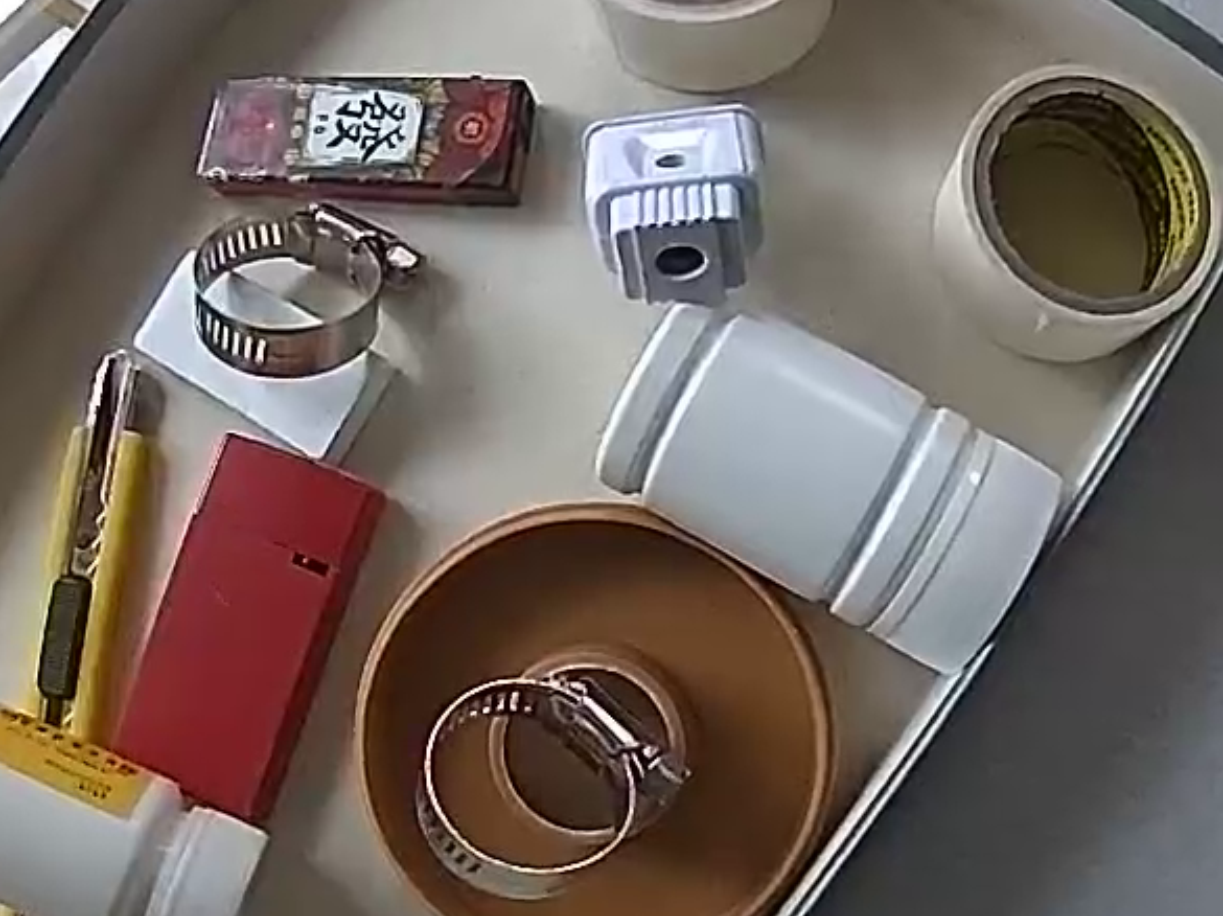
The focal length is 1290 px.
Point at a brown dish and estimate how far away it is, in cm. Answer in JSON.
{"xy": [762, 689], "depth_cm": 21.9}
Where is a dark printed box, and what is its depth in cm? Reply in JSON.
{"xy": [371, 139], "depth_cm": 23.6}
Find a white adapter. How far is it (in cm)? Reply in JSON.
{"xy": [682, 201], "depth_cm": 19.3}
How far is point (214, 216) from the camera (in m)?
0.253
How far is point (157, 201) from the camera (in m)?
0.256
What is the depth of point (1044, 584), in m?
0.226
